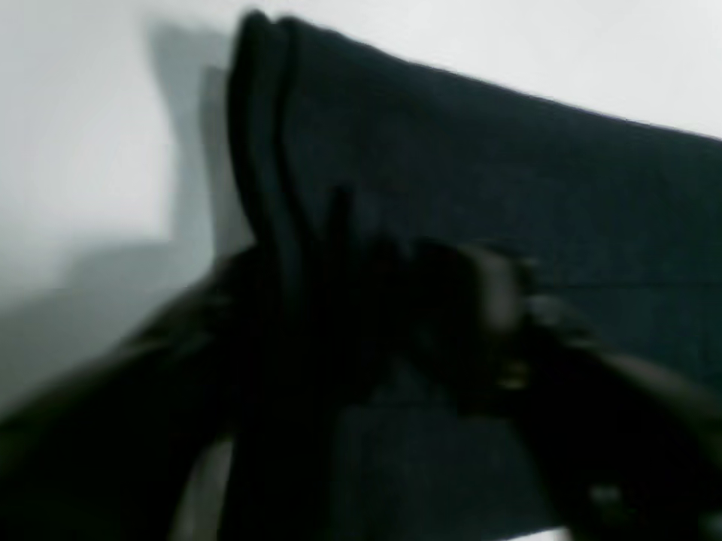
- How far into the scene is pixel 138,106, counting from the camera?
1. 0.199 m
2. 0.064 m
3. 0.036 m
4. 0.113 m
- 4
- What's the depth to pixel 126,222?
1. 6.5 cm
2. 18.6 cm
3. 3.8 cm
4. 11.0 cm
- 4
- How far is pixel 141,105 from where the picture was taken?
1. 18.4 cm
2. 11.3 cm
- 2
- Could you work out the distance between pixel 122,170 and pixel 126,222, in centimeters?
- 1.4 cm
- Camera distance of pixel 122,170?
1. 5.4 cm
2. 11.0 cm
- 2
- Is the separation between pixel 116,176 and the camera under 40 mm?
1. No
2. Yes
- 1
